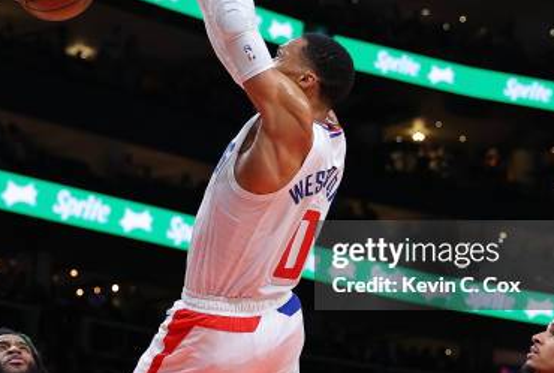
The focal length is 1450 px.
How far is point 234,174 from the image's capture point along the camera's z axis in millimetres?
5131

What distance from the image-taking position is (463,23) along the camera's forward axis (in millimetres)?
33247

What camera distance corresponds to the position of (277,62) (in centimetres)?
536

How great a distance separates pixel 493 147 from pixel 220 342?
2872 cm

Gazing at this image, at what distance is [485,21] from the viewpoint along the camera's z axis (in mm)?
33294

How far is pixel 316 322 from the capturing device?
88.3ft

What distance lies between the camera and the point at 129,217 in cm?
2290

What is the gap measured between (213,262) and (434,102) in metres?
25.1

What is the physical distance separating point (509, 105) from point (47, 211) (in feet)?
38.1

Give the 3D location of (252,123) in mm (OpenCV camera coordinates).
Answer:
(-89, -226, 5204)

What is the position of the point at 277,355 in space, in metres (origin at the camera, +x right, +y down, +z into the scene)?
(0.00, 0.63, 5.38)

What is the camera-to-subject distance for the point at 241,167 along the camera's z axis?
509cm

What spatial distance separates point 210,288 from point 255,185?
0.48 meters

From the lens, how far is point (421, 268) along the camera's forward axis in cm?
2802

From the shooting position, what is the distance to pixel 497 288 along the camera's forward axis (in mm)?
28087

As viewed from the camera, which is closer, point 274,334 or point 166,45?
point 274,334

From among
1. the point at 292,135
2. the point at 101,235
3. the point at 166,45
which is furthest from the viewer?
the point at 166,45

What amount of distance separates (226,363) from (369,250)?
2187 cm

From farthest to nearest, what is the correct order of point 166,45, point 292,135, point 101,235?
point 166,45, point 101,235, point 292,135

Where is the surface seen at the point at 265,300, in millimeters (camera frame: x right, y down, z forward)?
(-42, 421, 5376)

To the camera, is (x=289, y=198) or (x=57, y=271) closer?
(x=289, y=198)

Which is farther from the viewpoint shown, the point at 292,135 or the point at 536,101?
the point at 536,101

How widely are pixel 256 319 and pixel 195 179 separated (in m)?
23.8
